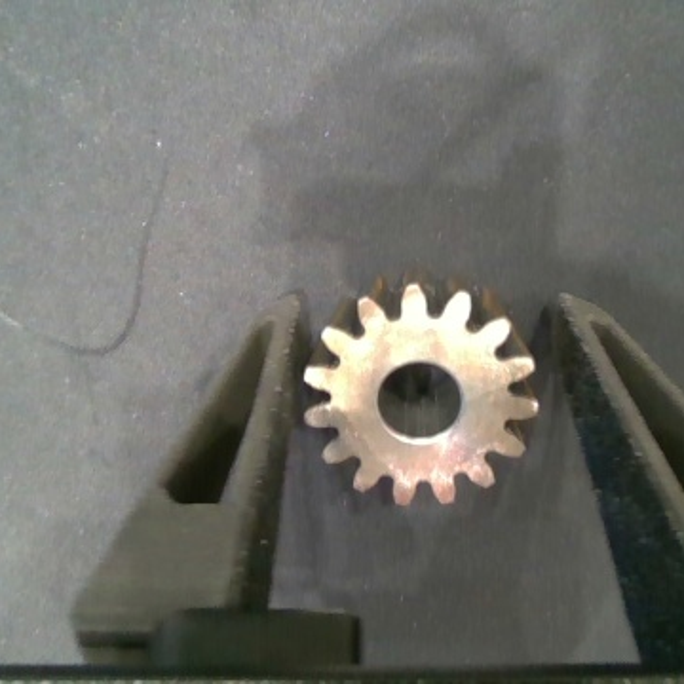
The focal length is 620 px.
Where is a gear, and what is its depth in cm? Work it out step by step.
Pixel: (413, 348)
Opposite edges: (420, 284), (420, 481)
Apparent span = 481 - 284 = 197 px
Actual span ~ 3.7 cm
Distance = focal length * actual span / apparent span = 620 * 3.7 / 197 = 11.6 cm
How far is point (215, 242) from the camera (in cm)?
12.9
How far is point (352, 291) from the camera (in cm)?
12.9
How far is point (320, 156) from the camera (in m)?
0.122
